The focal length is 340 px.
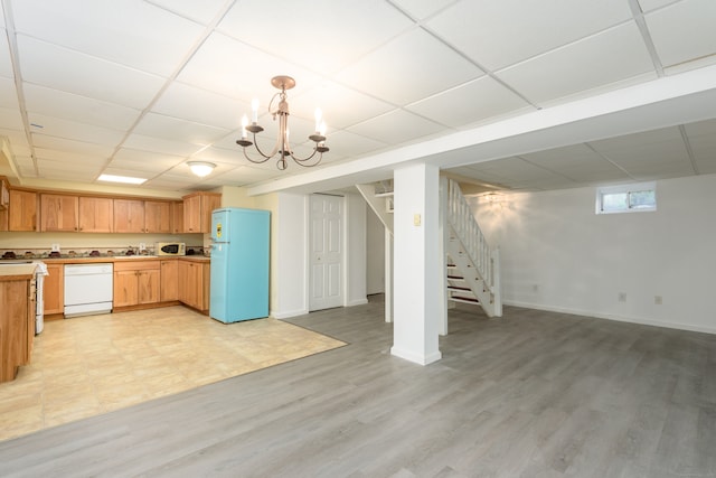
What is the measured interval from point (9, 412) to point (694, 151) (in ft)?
22.9

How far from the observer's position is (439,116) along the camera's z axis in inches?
108

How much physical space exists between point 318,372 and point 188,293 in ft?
13.2

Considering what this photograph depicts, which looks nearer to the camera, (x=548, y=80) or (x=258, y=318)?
(x=548, y=80)

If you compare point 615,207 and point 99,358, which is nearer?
point 99,358

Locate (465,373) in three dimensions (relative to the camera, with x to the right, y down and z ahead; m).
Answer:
(1.08, 1.35, 3.37)

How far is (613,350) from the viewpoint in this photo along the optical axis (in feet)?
13.4

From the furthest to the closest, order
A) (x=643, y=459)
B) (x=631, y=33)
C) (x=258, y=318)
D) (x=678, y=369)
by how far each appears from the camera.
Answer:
(x=258, y=318) > (x=678, y=369) > (x=643, y=459) > (x=631, y=33)

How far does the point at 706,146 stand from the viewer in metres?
3.59

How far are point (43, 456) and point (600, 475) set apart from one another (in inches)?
130

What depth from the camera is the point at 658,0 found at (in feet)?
4.74

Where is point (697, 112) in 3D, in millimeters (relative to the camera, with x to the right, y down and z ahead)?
(2304, -858, 2275)

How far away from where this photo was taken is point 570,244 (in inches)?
246

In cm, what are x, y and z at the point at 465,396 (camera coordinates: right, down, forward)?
(92, 135, 286)

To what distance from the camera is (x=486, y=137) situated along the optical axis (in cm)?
291

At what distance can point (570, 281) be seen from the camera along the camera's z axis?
623 centimetres

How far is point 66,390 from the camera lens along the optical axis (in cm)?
293

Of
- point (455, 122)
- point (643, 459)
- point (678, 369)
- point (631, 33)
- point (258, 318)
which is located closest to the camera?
point (631, 33)

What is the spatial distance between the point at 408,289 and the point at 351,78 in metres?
2.35

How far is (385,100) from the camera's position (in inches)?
96.2

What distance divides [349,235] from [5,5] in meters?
5.67

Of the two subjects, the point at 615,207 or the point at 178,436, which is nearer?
the point at 178,436

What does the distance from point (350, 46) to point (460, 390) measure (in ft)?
9.26
